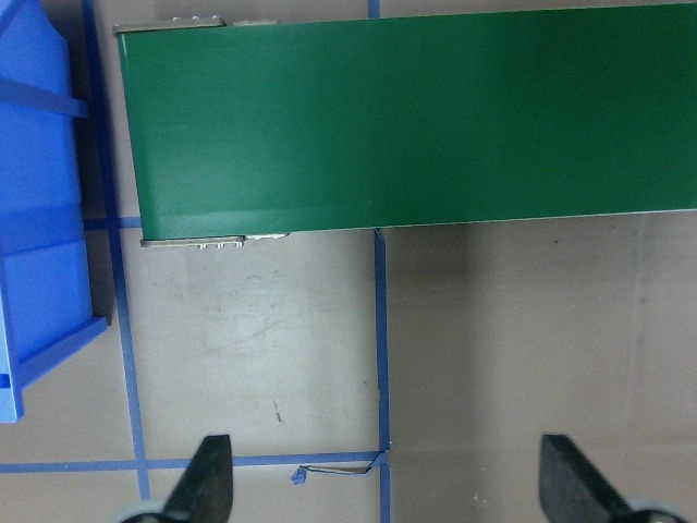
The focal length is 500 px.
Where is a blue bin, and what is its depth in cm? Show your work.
Pixel: (47, 321)
Edges: (52, 27), (52, 367)
Span in pixels = 367 - 27 = 340 px
Real span ≈ 26.6 cm
Distance from the camera = focal length · real span / span in pixels = 500 · 26.6 / 340 = 39.1 cm
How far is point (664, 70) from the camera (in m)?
0.371
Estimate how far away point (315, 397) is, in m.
0.487
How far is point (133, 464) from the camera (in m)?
0.497
